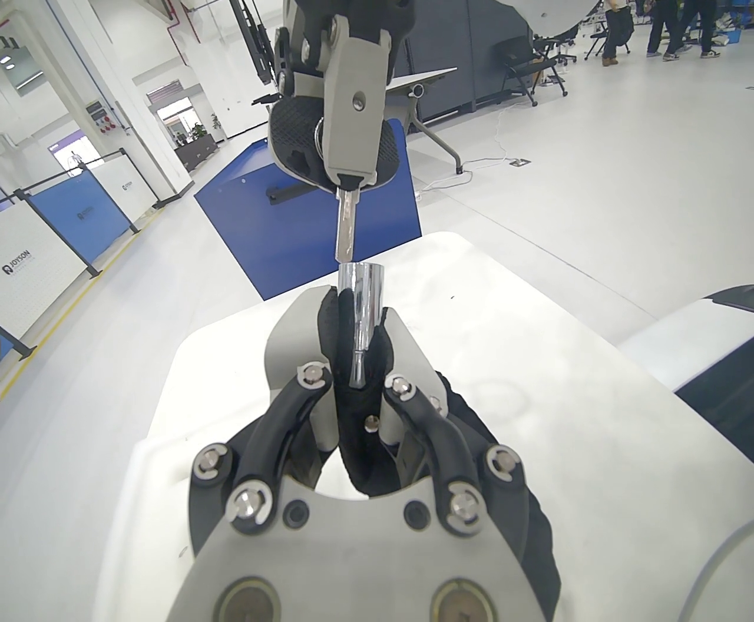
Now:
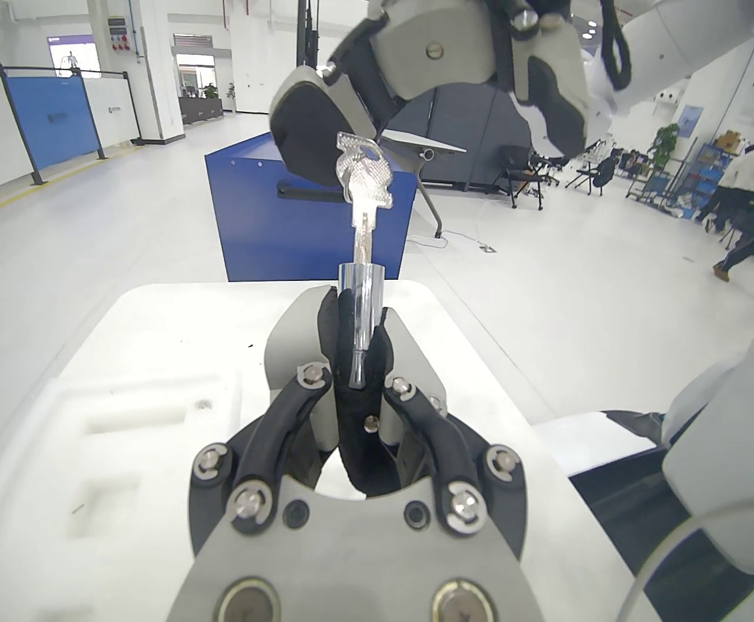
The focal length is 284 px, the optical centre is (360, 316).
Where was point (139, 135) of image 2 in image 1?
[157, 199]
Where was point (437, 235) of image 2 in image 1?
[458, 171]
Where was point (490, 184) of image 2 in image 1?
[499, 90]
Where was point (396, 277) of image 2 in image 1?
[419, 235]
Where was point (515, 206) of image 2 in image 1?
[535, 103]
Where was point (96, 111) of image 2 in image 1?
[113, 193]
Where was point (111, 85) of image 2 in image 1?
[115, 165]
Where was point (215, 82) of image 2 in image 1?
[200, 120]
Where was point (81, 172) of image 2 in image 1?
[125, 251]
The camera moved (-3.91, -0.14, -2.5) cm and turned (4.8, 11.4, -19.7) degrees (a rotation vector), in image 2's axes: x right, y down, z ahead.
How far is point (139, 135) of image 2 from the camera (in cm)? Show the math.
In image 1: (157, 199)
Lens distortion: too large to triangulate
Depth by eye ≈ 475.0 cm
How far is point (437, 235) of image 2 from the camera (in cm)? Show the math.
In image 1: (458, 171)
Lens distortion: small
With the camera's turn undone = (458, 171) rotated by (-4.8, -11.4, 19.7) degrees = (432, 235)
Shift in x = 432 - 437 = -5 px, too small to triangulate
Depth by eye ≈ 270.1 cm
